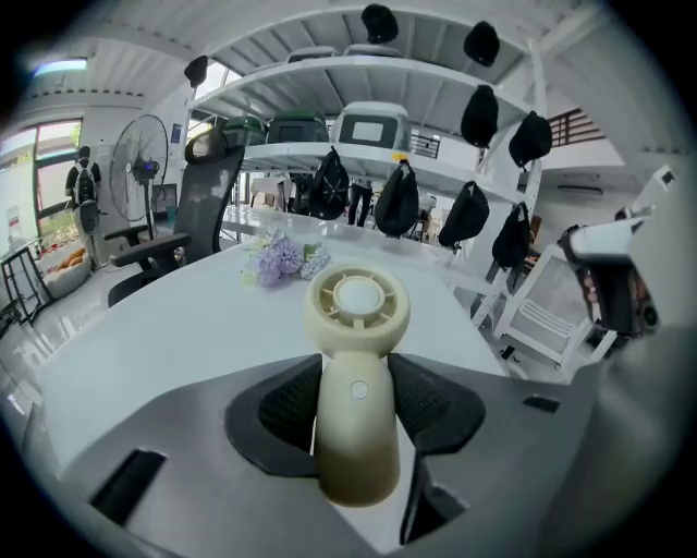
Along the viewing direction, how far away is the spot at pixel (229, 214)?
939 mm
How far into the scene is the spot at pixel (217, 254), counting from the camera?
361 mm
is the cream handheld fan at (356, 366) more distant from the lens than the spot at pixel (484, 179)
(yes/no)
no
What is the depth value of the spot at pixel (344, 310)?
93 mm
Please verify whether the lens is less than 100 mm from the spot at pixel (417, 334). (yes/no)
no
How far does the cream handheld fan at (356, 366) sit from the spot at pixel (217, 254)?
470 mm
